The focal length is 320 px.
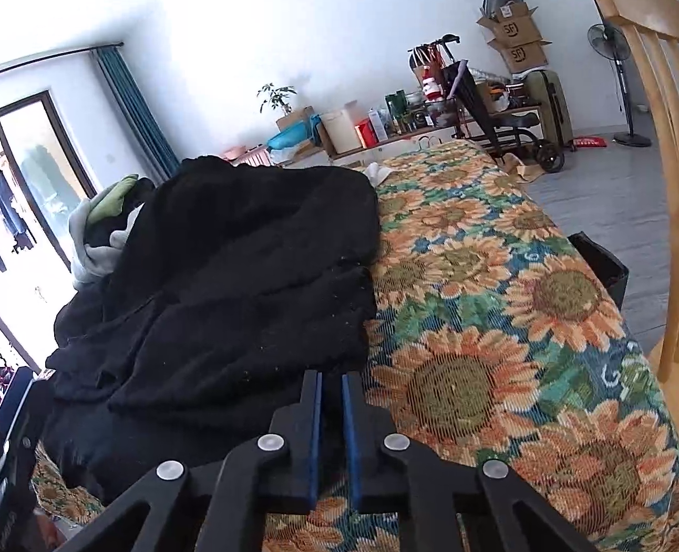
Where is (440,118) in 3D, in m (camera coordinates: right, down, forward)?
(0.628, -0.974, 1.763)

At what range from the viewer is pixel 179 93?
241.5 cm

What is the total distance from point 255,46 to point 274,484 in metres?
2.924

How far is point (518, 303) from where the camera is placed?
160 mm

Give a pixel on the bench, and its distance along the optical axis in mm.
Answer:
(507, 347), 140 mm

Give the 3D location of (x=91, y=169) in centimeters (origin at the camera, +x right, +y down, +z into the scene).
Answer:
(-207.5, -94.1, 203.2)

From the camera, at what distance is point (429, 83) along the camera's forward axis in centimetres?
164.6

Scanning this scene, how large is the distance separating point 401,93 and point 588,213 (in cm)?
154.2

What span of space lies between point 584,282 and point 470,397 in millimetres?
104

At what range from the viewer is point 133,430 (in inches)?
6.86

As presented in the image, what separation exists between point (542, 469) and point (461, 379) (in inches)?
2.34

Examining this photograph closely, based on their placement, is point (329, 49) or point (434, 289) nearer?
point (434, 289)

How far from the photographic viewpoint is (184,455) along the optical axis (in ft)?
0.479

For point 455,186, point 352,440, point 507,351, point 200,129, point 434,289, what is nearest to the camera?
point 352,440

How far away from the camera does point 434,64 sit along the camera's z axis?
1.581 meters

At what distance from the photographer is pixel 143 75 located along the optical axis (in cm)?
231.4

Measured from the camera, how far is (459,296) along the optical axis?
0.185 meters

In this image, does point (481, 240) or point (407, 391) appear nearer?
point (407, 391)
